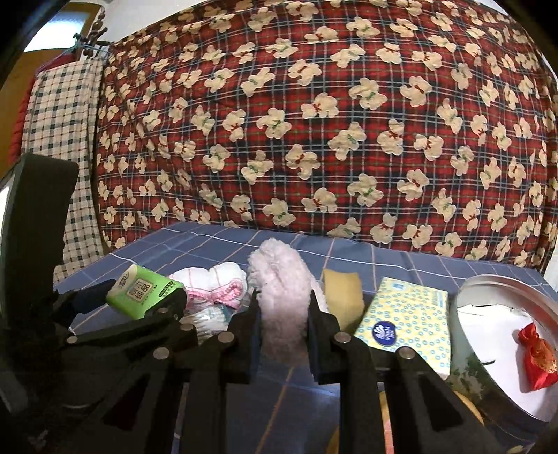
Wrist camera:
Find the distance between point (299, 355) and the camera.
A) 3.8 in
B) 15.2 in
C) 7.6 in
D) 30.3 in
A
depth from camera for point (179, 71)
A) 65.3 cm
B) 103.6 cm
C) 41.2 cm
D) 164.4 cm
C
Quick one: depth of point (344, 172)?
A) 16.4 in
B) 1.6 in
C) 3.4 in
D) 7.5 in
A
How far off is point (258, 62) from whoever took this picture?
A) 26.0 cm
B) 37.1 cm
B
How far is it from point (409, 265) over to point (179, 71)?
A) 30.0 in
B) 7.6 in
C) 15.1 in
A
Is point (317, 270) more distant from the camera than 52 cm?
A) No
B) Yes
A
